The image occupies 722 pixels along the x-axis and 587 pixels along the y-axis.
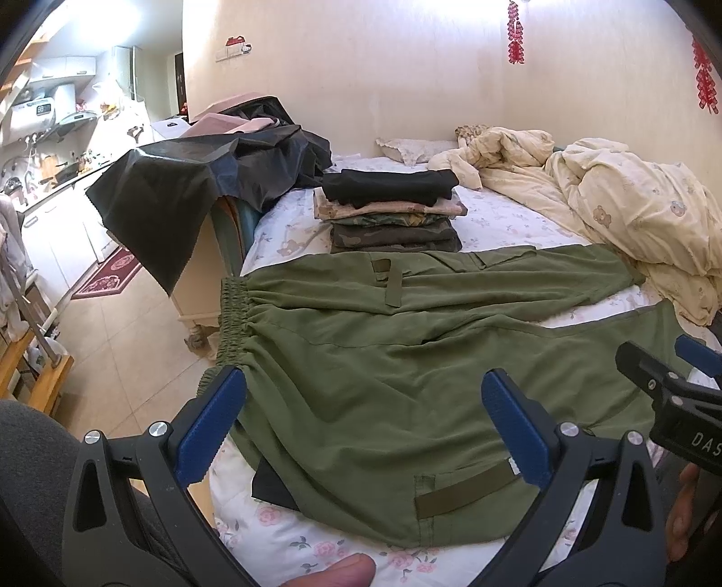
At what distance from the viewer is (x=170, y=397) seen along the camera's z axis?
77.7 cm

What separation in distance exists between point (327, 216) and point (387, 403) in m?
0.399

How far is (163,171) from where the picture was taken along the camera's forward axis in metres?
0.468

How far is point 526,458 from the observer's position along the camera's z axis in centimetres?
6.4

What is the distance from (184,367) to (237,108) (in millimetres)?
1282

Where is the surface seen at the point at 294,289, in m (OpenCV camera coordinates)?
(-0.111, -0.001, 0.447)

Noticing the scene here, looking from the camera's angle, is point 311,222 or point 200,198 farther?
point 311,222

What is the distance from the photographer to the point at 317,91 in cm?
132.2

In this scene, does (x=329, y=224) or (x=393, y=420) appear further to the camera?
(x=329, y=224)

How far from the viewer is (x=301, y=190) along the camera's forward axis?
3.185 feet

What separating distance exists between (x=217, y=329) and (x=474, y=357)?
0.995 meters

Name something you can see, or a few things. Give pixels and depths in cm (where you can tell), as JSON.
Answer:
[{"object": "kitchen shelves", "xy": [79, 67]}, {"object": "quilt", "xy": [632, 211]}, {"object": "dark cloth", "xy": [270, 489], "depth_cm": 17.9}, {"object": "pants", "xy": [406, 384], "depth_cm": 32.5}]

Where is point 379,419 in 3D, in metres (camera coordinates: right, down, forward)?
(0.019, 0.144, 0.286)

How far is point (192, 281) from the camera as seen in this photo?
827 mm

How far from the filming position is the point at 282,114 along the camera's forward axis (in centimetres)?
129.5

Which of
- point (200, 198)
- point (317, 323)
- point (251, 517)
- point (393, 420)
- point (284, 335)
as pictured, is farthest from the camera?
point (200, 198)

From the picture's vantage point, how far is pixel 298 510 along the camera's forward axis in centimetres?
17.5

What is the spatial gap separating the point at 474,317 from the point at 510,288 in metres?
0.143
